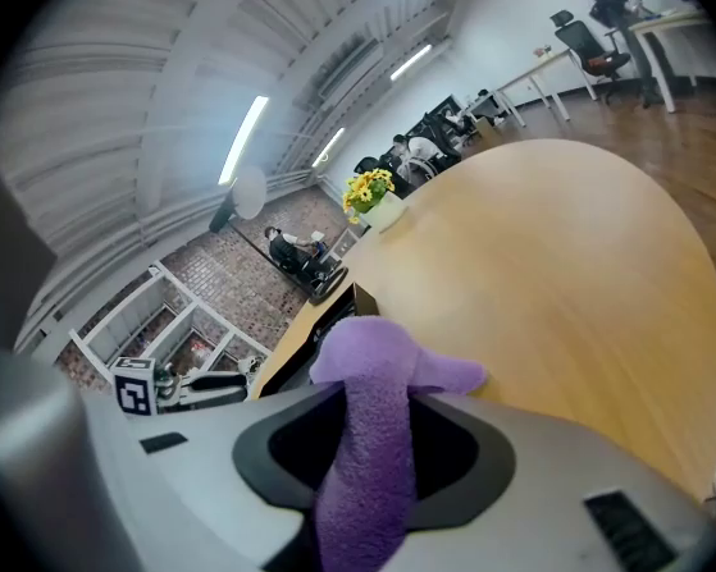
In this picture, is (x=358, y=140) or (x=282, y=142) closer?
(x=282, y=142)

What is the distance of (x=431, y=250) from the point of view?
261 mm

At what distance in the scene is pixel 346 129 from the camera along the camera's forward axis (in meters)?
4.136

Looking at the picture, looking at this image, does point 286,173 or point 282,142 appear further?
point 286,173

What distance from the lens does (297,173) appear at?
4427 mm

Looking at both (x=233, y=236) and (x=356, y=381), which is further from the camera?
(x=233, y=236)

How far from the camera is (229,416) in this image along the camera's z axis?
5.7cm

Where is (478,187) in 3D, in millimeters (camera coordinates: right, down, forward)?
(196, -165, 265)

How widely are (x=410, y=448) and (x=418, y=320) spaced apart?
124mm

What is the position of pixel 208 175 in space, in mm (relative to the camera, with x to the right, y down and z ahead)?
(-2319, -1672, 2363)

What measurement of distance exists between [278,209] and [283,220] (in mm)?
363

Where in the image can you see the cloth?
(368,479)

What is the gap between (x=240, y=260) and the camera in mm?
2737

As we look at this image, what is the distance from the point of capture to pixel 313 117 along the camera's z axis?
310.0cm

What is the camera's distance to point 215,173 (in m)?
2.474

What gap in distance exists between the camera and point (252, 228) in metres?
3.215

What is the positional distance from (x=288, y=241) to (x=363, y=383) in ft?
9.520

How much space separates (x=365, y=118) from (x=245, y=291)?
15.343ft
